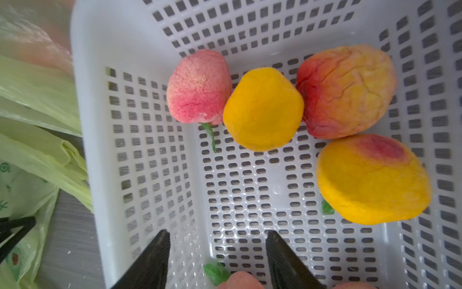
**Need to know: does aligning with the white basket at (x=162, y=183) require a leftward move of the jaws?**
Yep

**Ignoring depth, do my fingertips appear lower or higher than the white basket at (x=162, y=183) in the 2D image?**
The fingertips are lower in the 2D image.

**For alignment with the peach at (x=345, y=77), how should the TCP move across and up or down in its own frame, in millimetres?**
Move the gripper 78mm right and 78mm up.

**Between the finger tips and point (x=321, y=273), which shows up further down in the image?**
Point (x=321, y=273) is further down in the image.

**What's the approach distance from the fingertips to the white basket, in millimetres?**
About 63mm.

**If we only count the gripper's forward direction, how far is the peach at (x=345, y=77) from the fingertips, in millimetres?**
The peach at (x=345, y=77): 49mm.

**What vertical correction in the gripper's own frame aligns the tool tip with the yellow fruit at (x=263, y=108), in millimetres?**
The gripper should go 58mm up.

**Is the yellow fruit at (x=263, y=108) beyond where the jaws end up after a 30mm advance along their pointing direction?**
Yep

